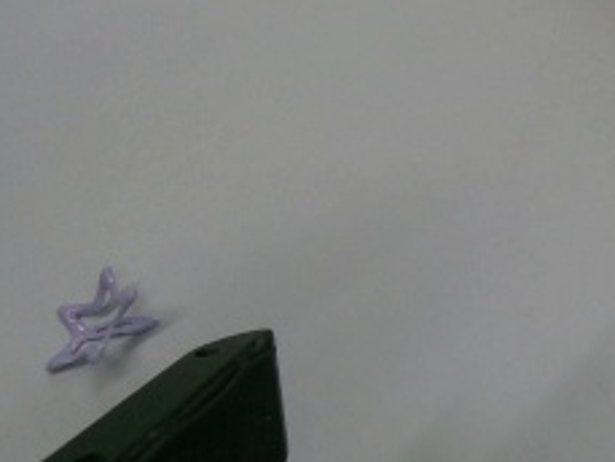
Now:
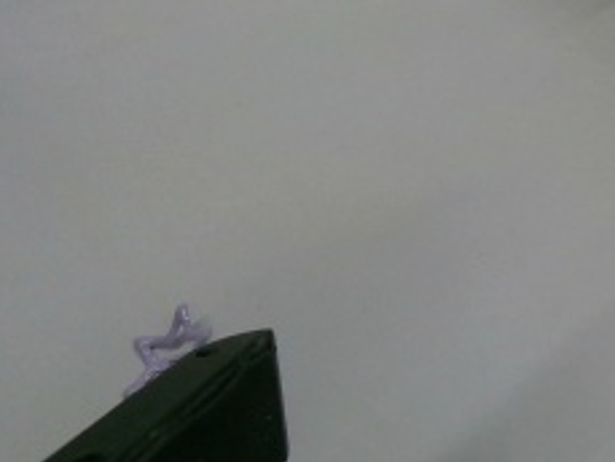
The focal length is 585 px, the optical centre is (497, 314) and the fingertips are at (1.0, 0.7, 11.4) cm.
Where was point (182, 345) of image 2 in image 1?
[111, 312]
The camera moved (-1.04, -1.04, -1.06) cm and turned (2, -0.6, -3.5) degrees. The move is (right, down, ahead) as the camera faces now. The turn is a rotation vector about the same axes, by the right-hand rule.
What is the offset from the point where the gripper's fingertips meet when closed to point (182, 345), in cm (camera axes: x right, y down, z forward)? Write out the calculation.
Same point in image 1: (111, 312)
Lens distortion: small
Corrected for the turn = (111, 312) rotated by (-2, 0.6, 3.5) degrees = (120, 309)
Shift in x = 120 − 182 = -62 px
Pixels from centre = 120 − 497 = -377 px
Depth = (focal length × move right − pixels from centre × move ahead) ÷ shift = (585 × (-1.04) − (-377) × (-1.06)) ÷ (-62) = (-608.4 − 399.62) ÷ (-62) = -1008.02 ÷ (-62) = 16.3 cm
Right of the camera = (x − centre x) × depth ÷ focal length = (182 − 497) × 16.3 ÷ 585 = -8.8 cm
Down from the camera = (y − centre y) × depth ÷ focal length = (345 − 314) × 16.3 ÷ 585 = 0.9 cm
Offset = (right, down, depth) − fingertips = (-8.8, 0.9, 16.3) − (1.0, 0.7, 11.4) = (-9.8, 0.2, 4.9) cm
Between the fingers? no
